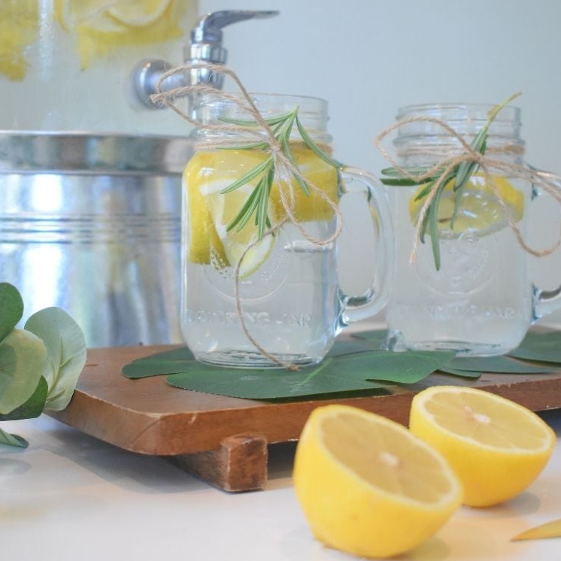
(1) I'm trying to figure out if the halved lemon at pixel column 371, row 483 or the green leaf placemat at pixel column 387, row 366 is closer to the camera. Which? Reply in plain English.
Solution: The nearer one is the halved lemon.
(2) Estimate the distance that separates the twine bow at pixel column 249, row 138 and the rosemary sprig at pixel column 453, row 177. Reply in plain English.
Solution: Roughly 12.3cm.
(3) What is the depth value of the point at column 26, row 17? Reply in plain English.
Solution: Estimated at 87.3cm.
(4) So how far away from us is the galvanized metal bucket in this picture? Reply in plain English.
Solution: Estimated at 87.8cm.
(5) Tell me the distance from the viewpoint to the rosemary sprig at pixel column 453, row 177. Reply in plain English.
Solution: It's 81.4cm away.
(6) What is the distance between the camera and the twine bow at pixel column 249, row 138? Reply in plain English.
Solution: Depth: 75.7cm.
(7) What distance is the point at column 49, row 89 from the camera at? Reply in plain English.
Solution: I'd estimate 88.1cm.
